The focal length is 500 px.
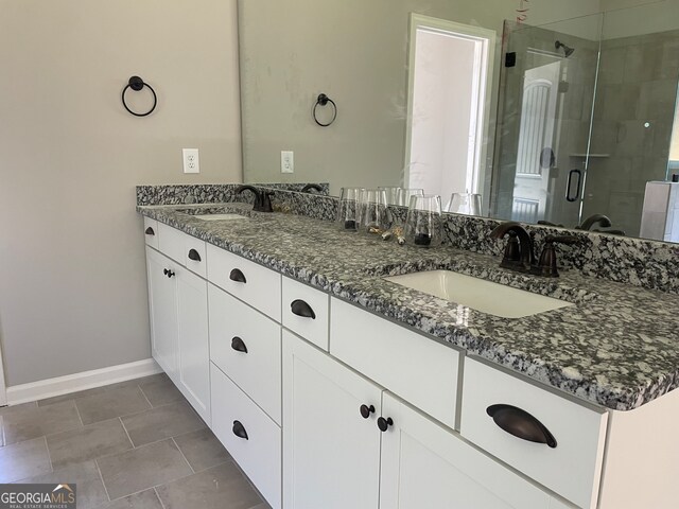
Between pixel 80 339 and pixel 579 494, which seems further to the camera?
pixel 80 339

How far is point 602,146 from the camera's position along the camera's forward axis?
1.20m

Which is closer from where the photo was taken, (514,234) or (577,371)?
(577,371)

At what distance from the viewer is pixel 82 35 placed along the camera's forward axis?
2.27 metres

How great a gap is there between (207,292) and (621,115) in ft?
4.73

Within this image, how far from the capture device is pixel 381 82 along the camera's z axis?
2.04 meters

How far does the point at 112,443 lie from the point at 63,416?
382mm

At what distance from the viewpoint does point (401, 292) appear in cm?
103

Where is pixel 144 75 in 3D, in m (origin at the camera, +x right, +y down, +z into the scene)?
(-0.95, -0.87, 2.44)

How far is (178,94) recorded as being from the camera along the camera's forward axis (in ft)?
8.36

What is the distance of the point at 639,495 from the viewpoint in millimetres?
728

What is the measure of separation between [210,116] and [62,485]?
5.96 ft

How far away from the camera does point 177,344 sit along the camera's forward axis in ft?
7.41

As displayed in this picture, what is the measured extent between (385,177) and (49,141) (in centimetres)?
153

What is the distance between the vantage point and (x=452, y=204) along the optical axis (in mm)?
1658

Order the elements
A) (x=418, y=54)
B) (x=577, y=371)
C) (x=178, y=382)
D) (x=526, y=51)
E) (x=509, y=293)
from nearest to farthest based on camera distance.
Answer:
(x=577, y=371), (x=509, y=293), (x=526, y=51), (x=418, y=54), (x=178, y=382)

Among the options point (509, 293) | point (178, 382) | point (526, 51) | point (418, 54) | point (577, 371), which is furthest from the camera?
point (178, 382)

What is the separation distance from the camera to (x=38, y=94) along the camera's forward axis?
2209 mm

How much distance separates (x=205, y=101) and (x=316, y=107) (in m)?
0.63

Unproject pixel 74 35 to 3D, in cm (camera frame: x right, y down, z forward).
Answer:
(-119, -98, 225)

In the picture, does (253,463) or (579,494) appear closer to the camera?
(579,494)

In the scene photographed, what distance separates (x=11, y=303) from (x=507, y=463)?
235cm

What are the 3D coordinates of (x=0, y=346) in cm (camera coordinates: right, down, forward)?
(-156, 42, 230)
